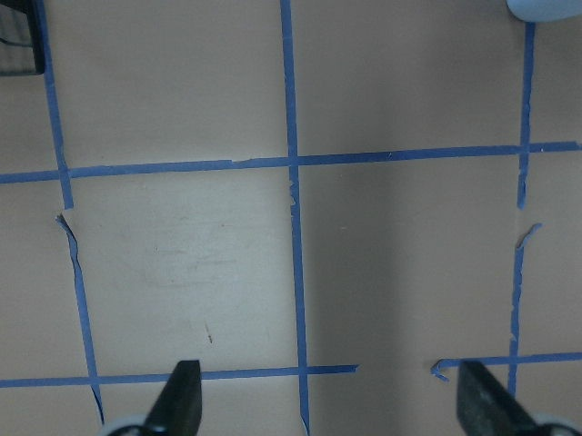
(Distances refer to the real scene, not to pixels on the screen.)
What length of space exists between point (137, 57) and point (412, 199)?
315 mm

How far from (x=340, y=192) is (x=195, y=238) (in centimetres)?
16.3

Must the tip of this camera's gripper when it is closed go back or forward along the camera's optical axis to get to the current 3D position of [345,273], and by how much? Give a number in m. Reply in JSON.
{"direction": "forward", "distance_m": 0.301}

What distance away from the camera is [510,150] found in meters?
0.437

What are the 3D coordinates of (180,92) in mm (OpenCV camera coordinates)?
(-114, -129, 426)

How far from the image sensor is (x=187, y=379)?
13.1cm

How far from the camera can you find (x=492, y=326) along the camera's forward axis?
18.62 inches

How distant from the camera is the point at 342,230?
0.453 metres

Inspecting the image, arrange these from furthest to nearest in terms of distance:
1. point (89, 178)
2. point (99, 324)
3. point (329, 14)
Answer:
1. point (99, 324)
2. point (89, 178)
3. point (329, 14)

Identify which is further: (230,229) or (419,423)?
(419,423)

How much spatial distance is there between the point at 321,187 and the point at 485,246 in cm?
18.9

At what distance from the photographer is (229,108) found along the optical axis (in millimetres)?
429

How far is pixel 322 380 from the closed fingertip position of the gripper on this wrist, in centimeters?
34.9

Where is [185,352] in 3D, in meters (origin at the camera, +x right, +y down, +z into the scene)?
(-0.123, 0.151, 0.478)

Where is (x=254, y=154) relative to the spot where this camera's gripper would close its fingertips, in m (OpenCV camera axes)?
(-0.053, -0.125, 0.277)

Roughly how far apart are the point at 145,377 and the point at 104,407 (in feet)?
0.211

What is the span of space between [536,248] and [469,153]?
0.130 m

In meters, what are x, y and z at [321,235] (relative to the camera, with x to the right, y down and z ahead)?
(0.030, 0.017, 0.454)

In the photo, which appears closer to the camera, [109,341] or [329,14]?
[329,14]

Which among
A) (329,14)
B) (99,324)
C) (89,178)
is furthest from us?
(99,324)

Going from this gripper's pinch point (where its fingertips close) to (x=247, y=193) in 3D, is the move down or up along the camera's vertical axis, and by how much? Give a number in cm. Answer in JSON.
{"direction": "up", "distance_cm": 8.6}

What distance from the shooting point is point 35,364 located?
48.0 centimetres

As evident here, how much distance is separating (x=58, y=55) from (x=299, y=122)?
9.79 inches

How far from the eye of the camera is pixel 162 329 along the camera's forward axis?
1.552 ft

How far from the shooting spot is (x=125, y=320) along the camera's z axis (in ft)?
1.544

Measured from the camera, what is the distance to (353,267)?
0.460 meters

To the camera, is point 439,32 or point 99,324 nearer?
point 439,32
